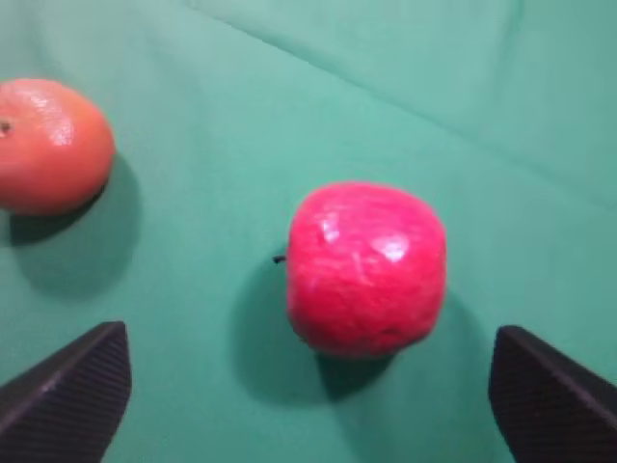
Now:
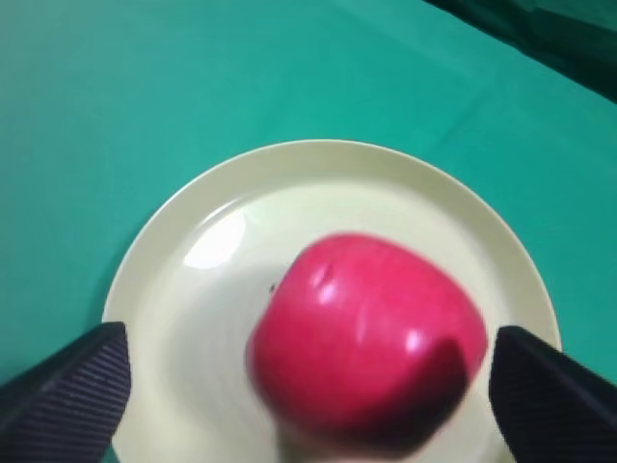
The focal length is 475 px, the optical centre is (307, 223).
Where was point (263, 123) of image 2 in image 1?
out of view
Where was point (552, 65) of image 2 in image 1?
out of view
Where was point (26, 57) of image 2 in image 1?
out of view
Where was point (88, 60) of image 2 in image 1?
out of view
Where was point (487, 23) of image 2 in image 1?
out of view
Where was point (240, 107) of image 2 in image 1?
out of view
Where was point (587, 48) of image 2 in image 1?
out of view
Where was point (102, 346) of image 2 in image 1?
on the gripper
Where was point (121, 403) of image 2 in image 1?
on the gripper
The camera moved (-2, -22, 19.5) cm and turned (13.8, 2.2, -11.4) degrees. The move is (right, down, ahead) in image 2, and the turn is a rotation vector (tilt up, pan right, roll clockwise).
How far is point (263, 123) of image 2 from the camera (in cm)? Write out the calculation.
Match in image 1: out of view, so can't triangulate
Depth by eye ≈ 27.4 cm
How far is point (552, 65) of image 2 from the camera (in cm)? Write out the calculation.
Match in image 1: out of view, so can't triangulate
Depth by eye ≈ 33.1 cm
